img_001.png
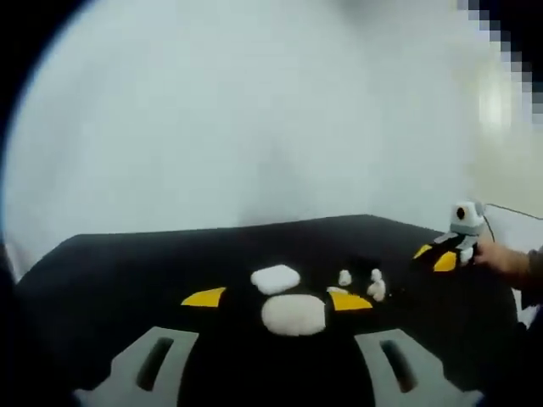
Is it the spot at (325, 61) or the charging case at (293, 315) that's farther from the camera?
spot at (325, 61)
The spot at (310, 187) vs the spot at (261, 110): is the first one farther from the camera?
Yes
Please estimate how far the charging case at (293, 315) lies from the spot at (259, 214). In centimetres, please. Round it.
44
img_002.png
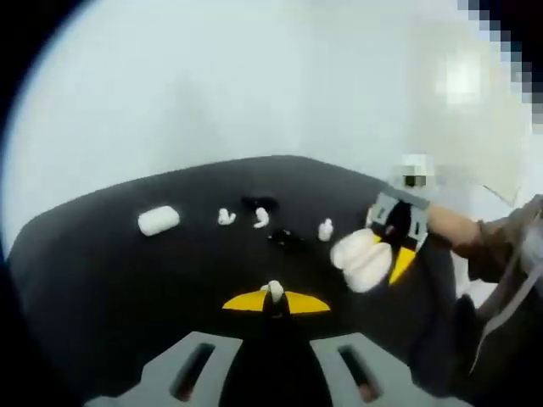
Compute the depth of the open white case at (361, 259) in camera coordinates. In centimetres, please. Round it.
15
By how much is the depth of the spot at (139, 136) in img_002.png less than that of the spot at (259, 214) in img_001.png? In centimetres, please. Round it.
20
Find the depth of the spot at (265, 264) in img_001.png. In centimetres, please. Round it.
29
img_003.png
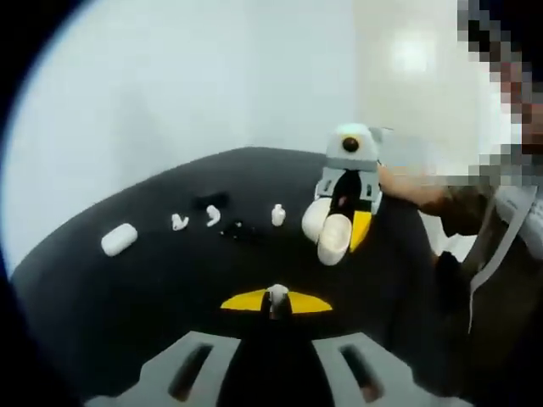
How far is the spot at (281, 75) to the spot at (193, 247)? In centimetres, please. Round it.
74
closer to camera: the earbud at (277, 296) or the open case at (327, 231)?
earbud
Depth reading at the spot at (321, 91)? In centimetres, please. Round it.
58
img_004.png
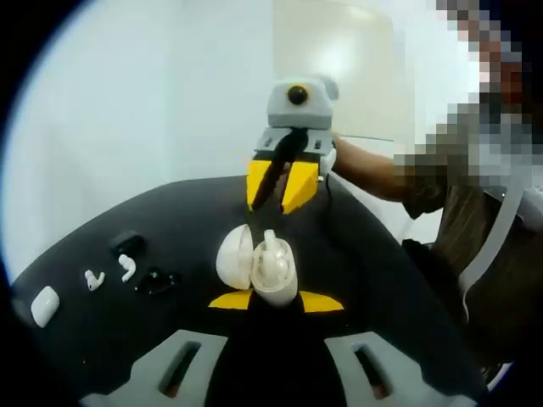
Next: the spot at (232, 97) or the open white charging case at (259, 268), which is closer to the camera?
open white charging case at (259, 268)
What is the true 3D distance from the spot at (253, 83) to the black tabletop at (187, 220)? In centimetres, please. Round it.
57
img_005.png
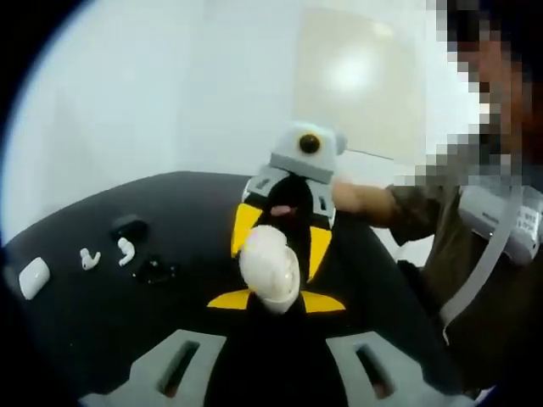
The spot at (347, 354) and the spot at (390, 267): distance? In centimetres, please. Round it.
16
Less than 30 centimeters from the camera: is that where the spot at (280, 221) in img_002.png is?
Yes
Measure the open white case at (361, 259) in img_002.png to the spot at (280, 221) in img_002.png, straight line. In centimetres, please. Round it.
13
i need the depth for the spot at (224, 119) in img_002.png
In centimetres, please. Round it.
53
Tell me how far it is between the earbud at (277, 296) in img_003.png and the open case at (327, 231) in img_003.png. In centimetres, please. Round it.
8
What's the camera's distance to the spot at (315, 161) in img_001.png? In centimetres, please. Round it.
62
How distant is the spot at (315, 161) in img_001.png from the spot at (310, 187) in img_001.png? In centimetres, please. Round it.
10
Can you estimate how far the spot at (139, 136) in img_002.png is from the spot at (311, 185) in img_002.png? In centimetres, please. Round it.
49
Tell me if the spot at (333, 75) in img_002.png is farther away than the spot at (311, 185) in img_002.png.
Yes
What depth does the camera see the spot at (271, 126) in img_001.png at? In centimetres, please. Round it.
51
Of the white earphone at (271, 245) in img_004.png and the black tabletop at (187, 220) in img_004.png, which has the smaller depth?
white earphone
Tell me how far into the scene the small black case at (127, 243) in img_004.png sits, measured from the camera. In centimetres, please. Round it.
18
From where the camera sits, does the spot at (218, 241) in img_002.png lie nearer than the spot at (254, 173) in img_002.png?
Yes
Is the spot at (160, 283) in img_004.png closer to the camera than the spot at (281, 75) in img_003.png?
Yes
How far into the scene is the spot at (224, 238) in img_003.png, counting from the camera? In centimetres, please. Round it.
20
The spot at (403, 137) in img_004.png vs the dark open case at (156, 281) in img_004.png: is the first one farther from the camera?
Yes
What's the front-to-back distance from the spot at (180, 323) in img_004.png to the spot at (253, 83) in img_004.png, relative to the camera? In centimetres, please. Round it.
46
